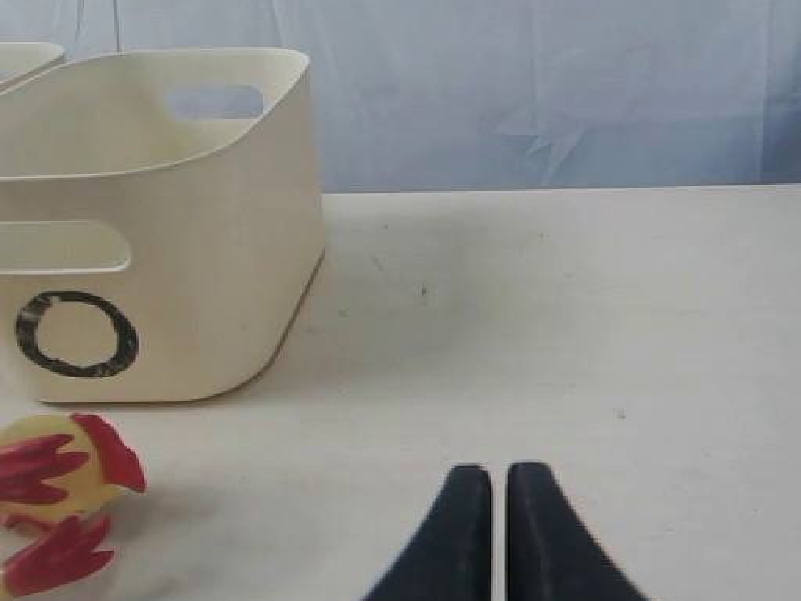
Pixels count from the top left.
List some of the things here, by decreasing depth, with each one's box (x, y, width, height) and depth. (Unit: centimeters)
- white plastic object: [0, 49, 325, 353], 37.8 cm
- red and yellow toy: [0, 415, 145, 184], 32.9 cm

